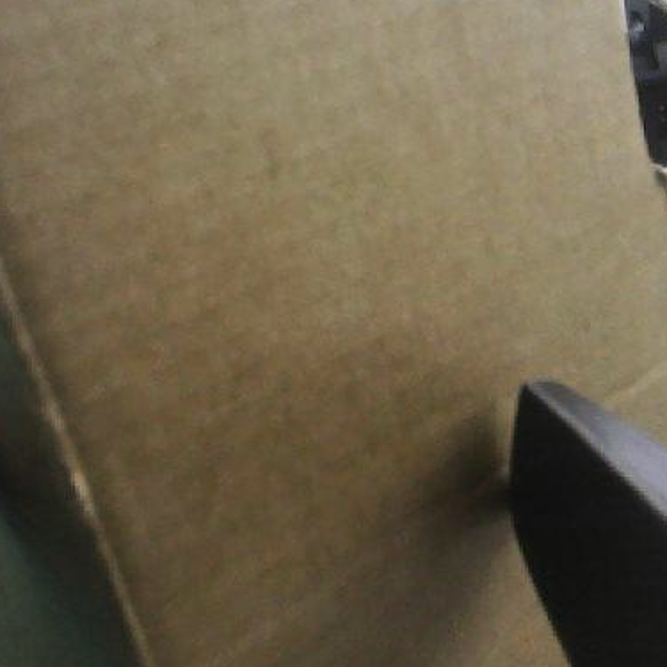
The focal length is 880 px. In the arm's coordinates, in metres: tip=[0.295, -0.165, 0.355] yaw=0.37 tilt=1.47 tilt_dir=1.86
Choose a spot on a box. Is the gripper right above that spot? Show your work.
Box: at (271, 201)
Going straight down, the gripper lands at: (239, 458)
Error right in the image: about -0.020 m (measured in the arm's xy plane; from this camera angle, the point appears right of the landing spot)
Error up in the image: about -0.003 m
Image right, in the arm's axes = (cos(yaw), sin(yaw)) = (cos(0.37), sin(0.37)) = (0.932, 0.362)
Image up, in the arm's axes = (-sin(yaw), cos(yaw)) = (-0.362, 0.932)
Move = error right * image right + error up * image up = -0.020 * (0.932, 0.362) + (-0.003) * (-0.362, 0.932) = (-0.018, -0.010) m
New position = tip + move = (0.295, -0.165) + (-0.018, -0.010) = (0.277, -0.175) m
Length of the move = sqrt((-0.018)^2 + (-0.010)^2) = 0.021 m
Lined up (within 0.02 m)? 0.021 >= 0.02, so no
